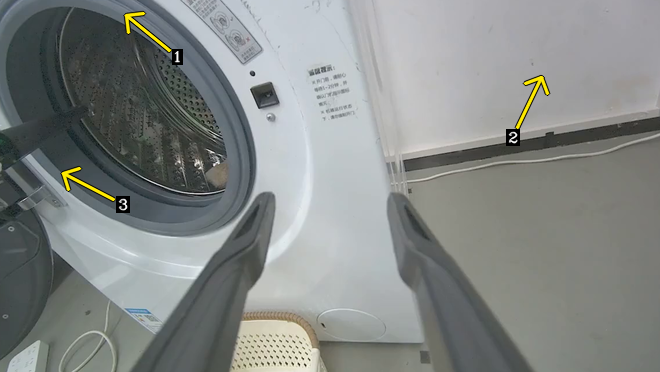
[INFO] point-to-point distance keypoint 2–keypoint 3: 97.5 centimetres
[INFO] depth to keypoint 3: 38.3 centimetres
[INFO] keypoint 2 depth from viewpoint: 68.3 centimetres
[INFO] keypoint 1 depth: 23.5 centimetres
